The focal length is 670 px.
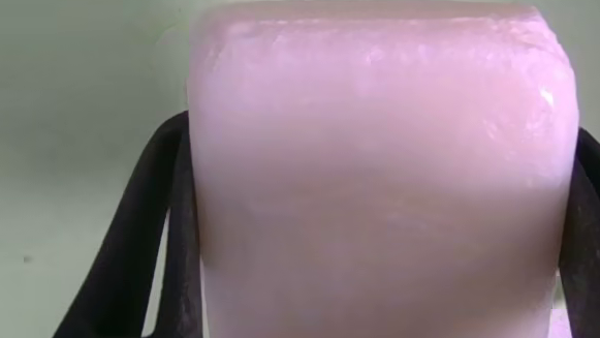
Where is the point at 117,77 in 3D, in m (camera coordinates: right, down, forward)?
(-0.059, -0.030, 0.216)

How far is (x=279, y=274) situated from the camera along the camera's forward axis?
115 millimetres

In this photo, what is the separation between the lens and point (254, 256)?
0.115 meters

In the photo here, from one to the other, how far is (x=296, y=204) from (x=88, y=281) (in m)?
0.035

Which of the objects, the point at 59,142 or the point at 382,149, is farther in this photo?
the point at 59,142

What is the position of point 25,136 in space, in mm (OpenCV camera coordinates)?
(-87, -10, 213)

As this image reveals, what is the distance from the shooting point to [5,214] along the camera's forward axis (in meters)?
0.216

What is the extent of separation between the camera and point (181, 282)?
9.6 centimetres

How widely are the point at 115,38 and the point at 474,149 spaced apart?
0.467 feet

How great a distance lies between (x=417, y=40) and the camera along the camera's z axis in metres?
0.105

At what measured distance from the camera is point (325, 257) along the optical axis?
11.4 centimetres

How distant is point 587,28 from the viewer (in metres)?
0.255

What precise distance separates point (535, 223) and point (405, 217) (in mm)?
23

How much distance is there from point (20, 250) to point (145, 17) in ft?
0.282

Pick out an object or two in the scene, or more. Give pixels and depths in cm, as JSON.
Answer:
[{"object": "white block", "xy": [378, 235], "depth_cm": 11.3}]

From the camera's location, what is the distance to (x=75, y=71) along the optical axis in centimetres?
21.3

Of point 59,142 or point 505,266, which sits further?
point 59,142
